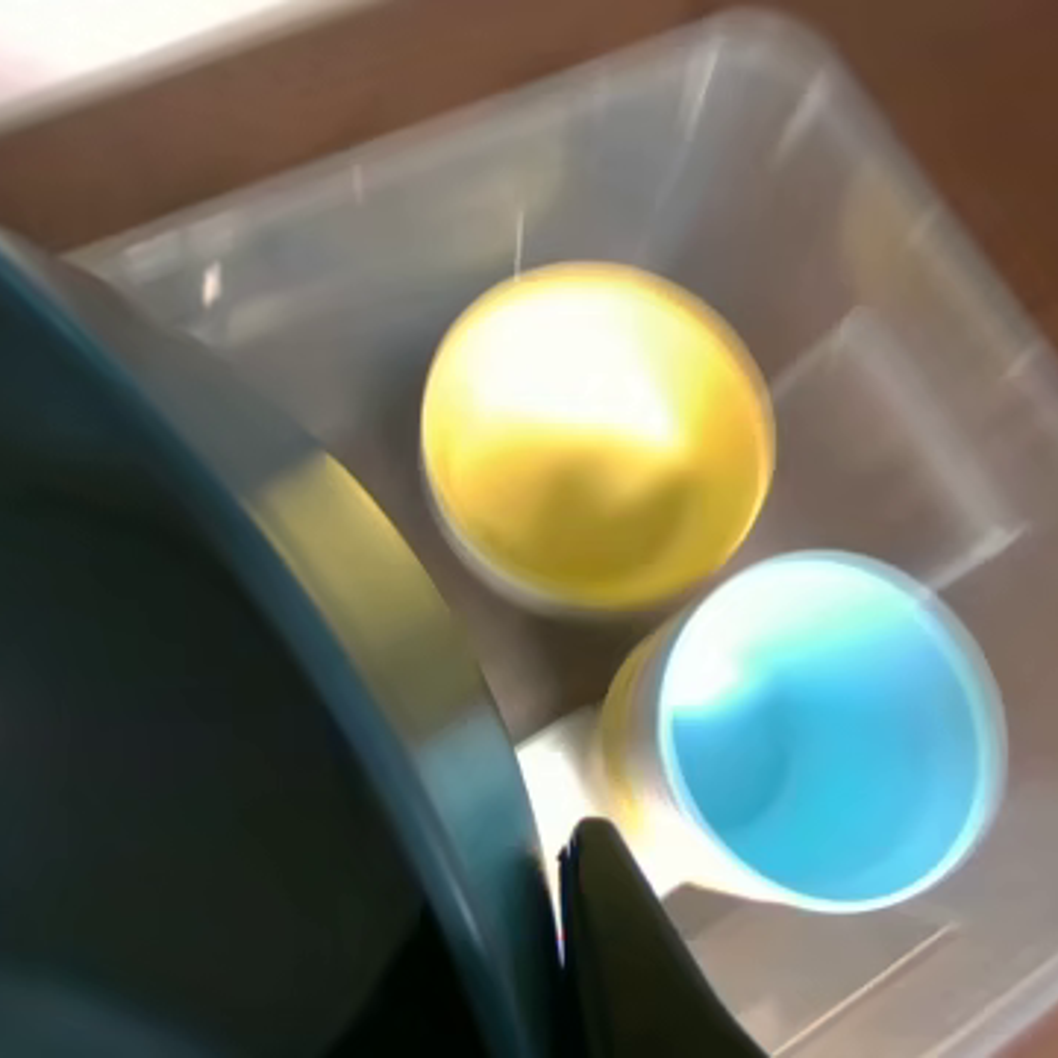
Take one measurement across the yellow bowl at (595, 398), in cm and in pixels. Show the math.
Actual size ≈ 12.2 cm
Edges: (421, 436), (771, 436)
Size in pixels = 771 − 421 = 350 px
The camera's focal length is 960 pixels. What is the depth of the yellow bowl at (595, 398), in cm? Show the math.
Depth = focal length × actual size / size in pixels = 960 × 12.2 / 350 = 33.5 cm
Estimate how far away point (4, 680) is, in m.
0.140
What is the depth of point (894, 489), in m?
0.412
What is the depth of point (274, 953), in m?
0.136
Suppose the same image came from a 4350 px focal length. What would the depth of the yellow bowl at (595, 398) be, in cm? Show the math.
Depth = focal length × actual size / size in pixels = 4350 × 12.2 / 350 = 151.6 cm
